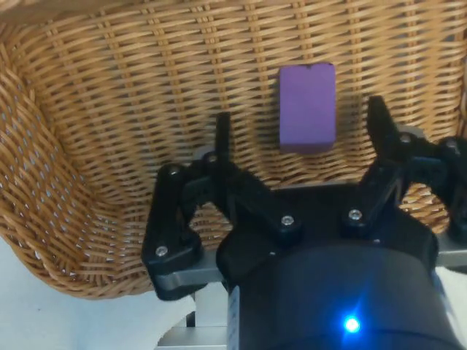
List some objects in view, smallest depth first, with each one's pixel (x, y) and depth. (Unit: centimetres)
1. purple block: [307, 93], 24.2 cm
2. wicker basket: [92, 106], 25.5 cm

